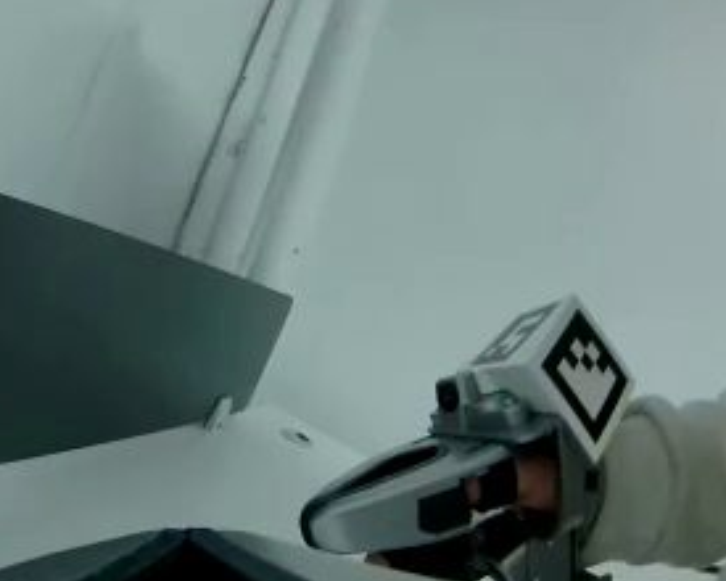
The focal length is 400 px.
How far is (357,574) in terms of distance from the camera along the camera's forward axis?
0.234ft

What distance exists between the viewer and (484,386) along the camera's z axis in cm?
24.5

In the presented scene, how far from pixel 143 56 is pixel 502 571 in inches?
23.39

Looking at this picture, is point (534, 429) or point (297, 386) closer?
point (534, 429)

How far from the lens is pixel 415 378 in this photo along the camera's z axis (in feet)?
3.039

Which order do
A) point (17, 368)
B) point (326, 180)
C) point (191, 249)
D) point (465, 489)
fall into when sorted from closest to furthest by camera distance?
1. point (465, 489)
2. point (17, 368)
3. point (191, 249)
4. point (326, 180)

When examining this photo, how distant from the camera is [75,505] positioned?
0.270 meters

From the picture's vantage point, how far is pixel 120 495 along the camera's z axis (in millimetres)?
326

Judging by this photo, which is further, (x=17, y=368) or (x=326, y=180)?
(x=326, y=180)

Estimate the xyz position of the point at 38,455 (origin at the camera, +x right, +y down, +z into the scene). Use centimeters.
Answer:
(-30.7, 16.4, 27.9)

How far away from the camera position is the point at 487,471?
0.625 feet

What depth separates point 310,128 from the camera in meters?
0.782

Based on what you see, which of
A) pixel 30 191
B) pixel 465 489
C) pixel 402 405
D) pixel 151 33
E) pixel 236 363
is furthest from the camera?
pixel 402 405

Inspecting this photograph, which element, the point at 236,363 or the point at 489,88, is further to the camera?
the point at 489,88

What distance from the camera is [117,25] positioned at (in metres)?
0.360

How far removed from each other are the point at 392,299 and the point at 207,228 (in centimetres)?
48.7

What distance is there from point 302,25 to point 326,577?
2.276ft

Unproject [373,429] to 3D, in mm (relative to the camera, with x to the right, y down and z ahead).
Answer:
(36, 313, 917)

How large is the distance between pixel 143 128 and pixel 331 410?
2.352 feet

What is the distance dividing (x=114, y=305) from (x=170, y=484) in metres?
0.234

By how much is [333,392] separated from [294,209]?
1.393 feet

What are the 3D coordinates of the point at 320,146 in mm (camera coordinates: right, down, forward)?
(-70, -281, 788)

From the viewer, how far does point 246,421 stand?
29.20 inches
